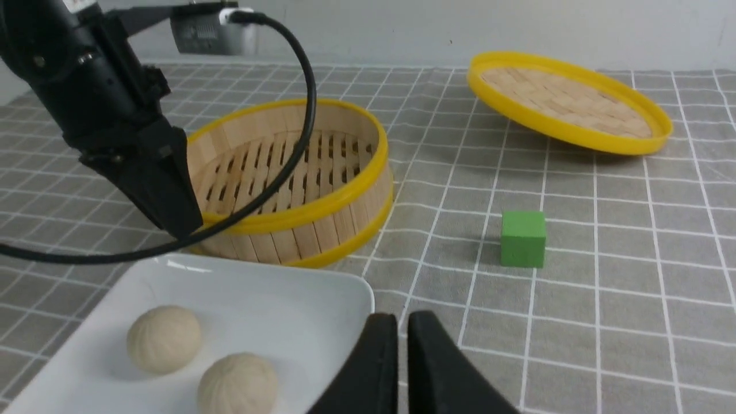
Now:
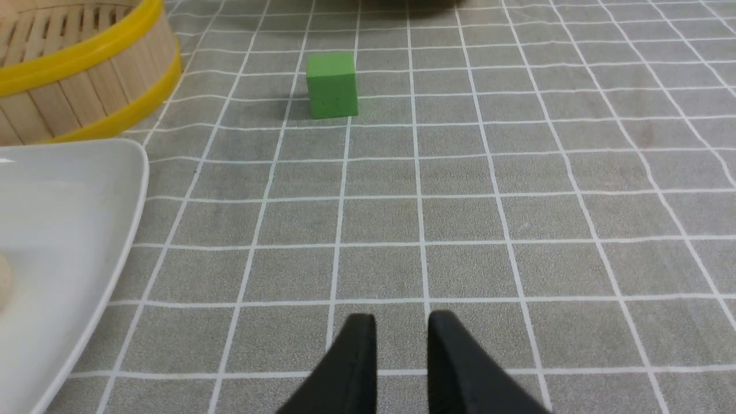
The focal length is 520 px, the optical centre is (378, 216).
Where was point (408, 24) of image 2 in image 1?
[595, 170]
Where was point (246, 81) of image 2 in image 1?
[445, 217]
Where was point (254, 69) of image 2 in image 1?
[452, 205]
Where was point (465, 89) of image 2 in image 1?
[649, 254]
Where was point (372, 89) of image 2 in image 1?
[556, 240]
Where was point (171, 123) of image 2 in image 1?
[384, 253]
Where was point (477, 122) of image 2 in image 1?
[660, 294]
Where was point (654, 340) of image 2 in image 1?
out of view
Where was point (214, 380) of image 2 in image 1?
out of view
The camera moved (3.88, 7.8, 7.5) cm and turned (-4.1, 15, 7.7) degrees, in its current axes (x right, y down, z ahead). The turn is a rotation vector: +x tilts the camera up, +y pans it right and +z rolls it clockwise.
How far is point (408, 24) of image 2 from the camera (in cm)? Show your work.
Same point in image 1: (595, 170)
Lens distortion: small
Without the rotation = (595, 170) rotated by (4.1, -15, -7.7) degrees = (440, 118)
Shift in y = 118 - 24 = 94 px
Pixels from centre = 118 - 216 = -98 px
Depth = (focal length * move down - pixels from centre * move ahead) / shift = (520 * 7.8 - (-98) * 7.5) / 94 = (4056 - (-735)) / 94 = 4791 / 94 = 51.0 cm
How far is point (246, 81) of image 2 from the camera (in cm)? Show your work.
Same point in image 1: (445, 217)
Lens distortion: small
Without the rotation = (445, 217) rotated by (4.1, -15, -7.7) degrees = (305, 180)
Shift in y = 180 - 81 = 99 px
Pixels from centre = 180 - 216 = -36 px
Depth = (focal length * move down - pixels from centre * move ahead) / shift = (520 * 7.8 - (-36) * 7.5) / 99 = (4056 - (-270)) / 99 = 4326 / 99 = 43.7 cm
